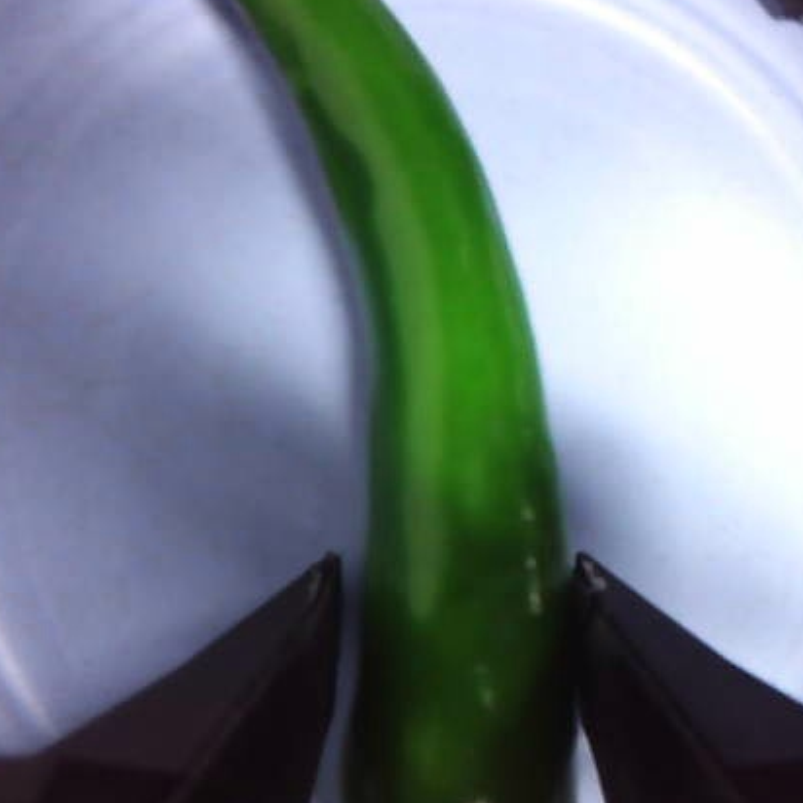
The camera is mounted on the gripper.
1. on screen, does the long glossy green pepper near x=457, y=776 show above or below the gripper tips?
below
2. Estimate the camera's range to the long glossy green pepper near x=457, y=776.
11.2cm
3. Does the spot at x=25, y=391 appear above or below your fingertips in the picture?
above
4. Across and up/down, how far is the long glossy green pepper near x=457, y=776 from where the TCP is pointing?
0.0cm right / 1.2cm down
